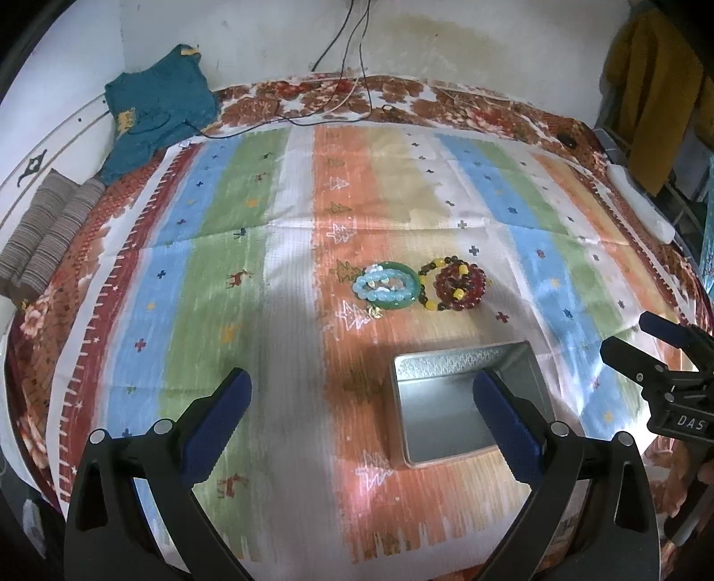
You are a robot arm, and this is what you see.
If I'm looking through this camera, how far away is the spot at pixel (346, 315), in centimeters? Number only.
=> 29.8
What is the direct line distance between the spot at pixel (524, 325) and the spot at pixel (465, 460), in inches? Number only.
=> 7.2
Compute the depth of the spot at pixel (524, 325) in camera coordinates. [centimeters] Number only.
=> 30.2
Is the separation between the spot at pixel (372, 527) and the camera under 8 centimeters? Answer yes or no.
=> no
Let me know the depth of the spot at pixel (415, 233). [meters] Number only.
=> 0.383
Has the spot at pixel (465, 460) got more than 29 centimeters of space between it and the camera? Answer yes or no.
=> no
